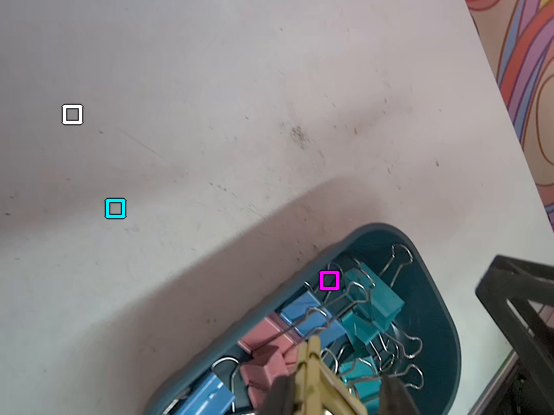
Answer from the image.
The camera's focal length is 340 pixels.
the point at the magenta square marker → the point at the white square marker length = 23 centimetres.
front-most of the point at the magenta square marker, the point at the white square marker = The point at the white square marker.
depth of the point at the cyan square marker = 26 centimetres.
